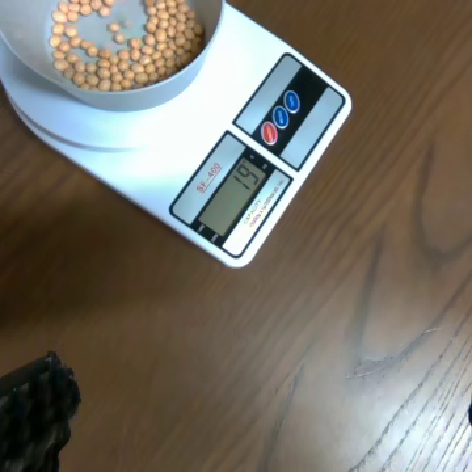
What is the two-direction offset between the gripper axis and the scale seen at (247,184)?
left by 2.0 centimeters; down by 2.1 centimeters
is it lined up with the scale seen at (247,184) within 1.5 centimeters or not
no
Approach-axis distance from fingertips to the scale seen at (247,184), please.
19.8 centimeters
